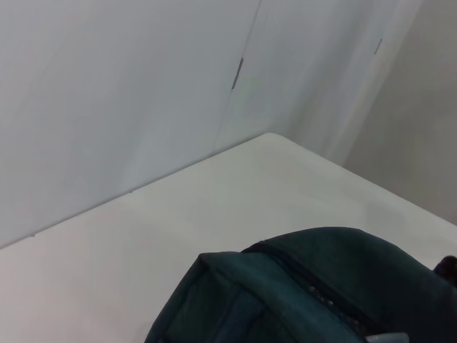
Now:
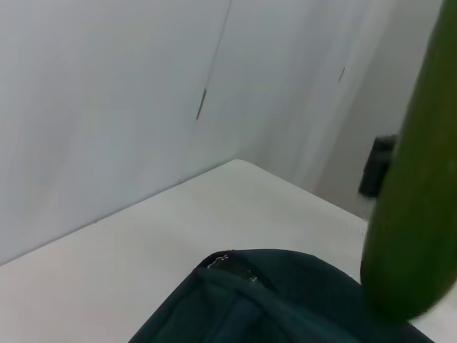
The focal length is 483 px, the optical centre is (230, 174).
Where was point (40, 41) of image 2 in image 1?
[79, 2]
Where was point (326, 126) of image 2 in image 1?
[359, 100]
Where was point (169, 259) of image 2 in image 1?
[203, 232]
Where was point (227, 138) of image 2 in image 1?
[261, 111]
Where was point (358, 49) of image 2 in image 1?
[397, 20]
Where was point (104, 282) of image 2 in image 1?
[139, 253]
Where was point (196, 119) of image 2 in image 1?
[231, 90]
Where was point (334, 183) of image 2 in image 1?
[364, 160]
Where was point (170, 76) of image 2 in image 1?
[207, 44]
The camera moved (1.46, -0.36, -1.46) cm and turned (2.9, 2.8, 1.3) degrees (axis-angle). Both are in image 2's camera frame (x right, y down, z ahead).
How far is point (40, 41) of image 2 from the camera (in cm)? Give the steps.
Same point in image 1: (79, 2)
Lens distortion: small
With the camera's turn undone = (79, 2) rotated by (-2.9, -2.8, -1.3) degrees = (52, 30)
Disparity in x = 52 - 40 = 12 px
Pixels from centre = 52 - 230 = -178 px
Depth = (focal length * move right - pixels from centre * move ahead) / disparity = (483 * 1.46 - (-178) * (-1.46)) / 12 = (705.18 - 259.88) / 12 = 445.3 / 12 = 37.1 cm
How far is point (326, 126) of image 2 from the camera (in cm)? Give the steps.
Same point in image 1: (359, 100)
Lens distortion: small
With the camera's turn undone = (359, 100) rotated by (-2.9, -2.8, -1.3) degrees = (332, 123)
Disparity in x = 332 - 326 = 6 px, too small to triangulate
Estimated depth ≈ 149.4 cm
